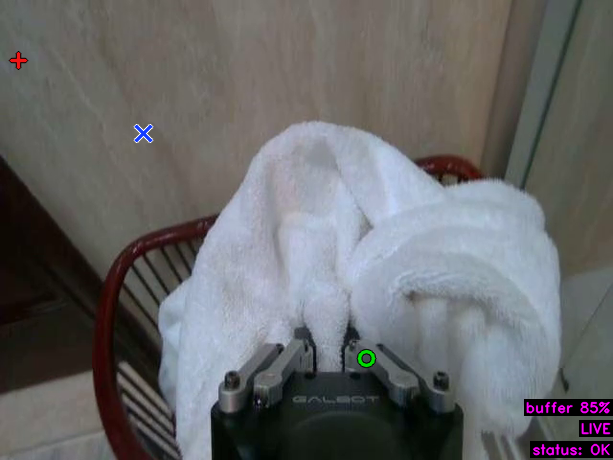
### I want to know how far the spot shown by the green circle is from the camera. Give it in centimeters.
15.4

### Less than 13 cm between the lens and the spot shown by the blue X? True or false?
False.

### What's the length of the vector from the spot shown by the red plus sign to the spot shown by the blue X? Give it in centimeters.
9.5

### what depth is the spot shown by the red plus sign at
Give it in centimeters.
25.1

